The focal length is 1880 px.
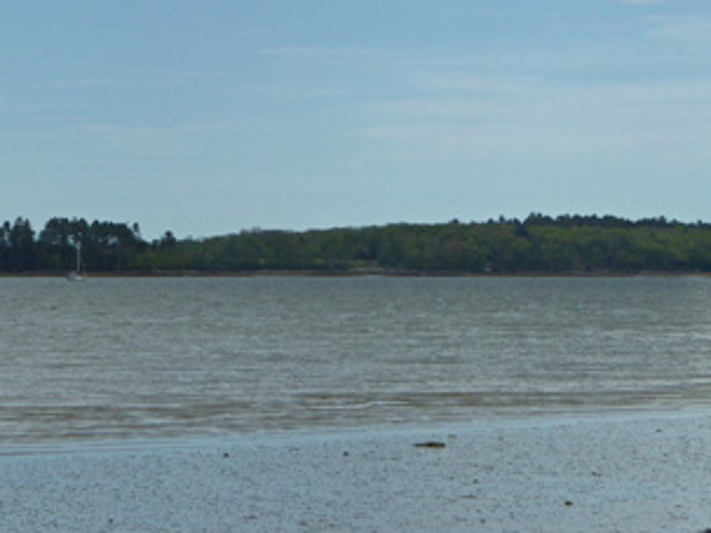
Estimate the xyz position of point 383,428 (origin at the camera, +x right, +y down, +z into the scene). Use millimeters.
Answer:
(489, 2577, 30317)

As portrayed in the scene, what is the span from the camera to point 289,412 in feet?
115

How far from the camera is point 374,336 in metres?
78.8

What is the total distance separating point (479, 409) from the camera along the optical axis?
3483 centimetres

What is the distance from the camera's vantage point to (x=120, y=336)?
81.1 meters

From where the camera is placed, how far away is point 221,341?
74.7 m

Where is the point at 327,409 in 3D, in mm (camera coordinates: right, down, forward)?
(-466, 2655, 35504)

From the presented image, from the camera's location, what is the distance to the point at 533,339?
7548 cm

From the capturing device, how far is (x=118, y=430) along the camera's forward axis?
30.7 m

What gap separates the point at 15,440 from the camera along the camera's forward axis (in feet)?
95.6

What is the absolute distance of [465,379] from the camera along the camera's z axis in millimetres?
46185

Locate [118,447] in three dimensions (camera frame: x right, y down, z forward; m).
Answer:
(-3.26, 2.53, 27.31)

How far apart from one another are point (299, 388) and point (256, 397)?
3.45m

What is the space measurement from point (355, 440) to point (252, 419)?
5711mm
